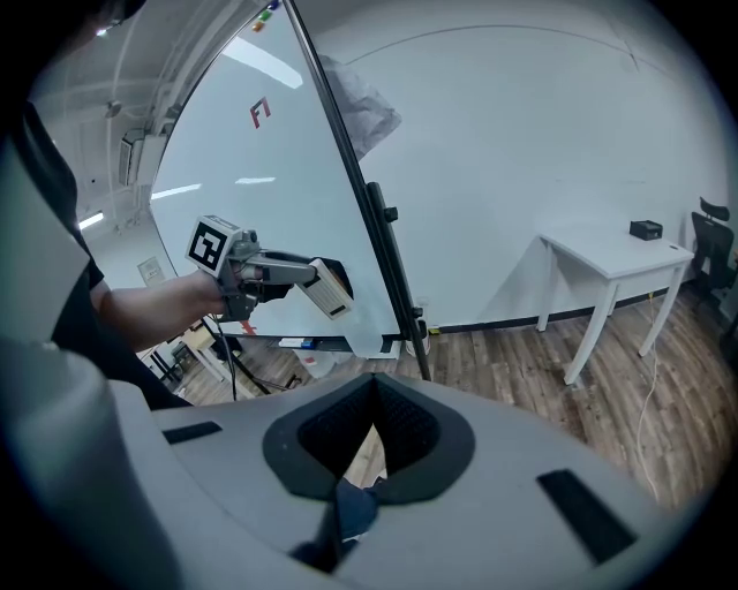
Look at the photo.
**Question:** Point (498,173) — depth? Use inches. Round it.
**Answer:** That's 30 inches.

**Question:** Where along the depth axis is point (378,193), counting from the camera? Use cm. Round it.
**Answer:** Close to 26 centimeters.

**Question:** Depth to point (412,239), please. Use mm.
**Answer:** The depth is 1129 millimeters.

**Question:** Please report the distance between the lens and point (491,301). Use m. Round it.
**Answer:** 1.19 meters.

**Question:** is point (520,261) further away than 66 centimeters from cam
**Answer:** Yep

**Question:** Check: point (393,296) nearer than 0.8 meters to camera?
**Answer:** Yep

